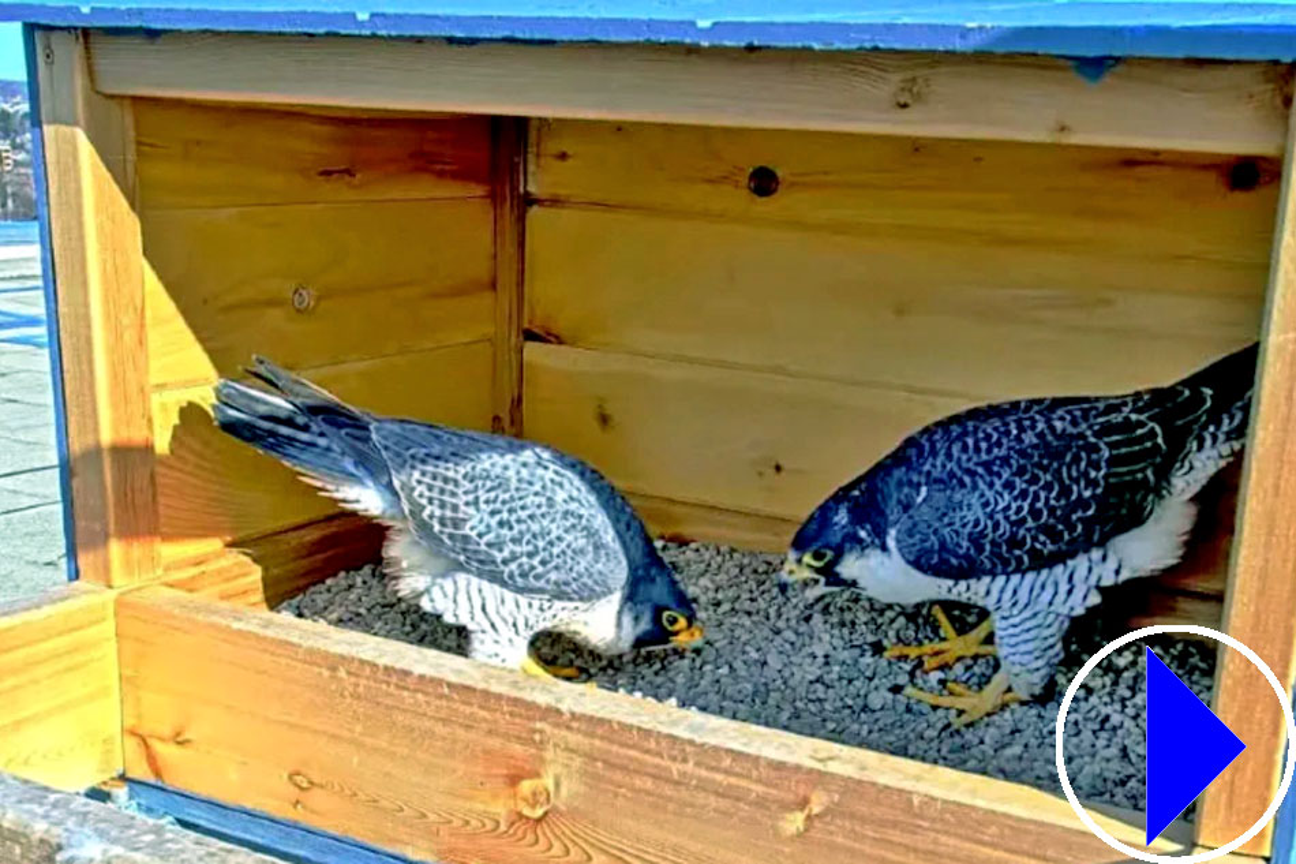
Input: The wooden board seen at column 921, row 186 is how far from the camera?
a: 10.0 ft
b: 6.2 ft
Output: b
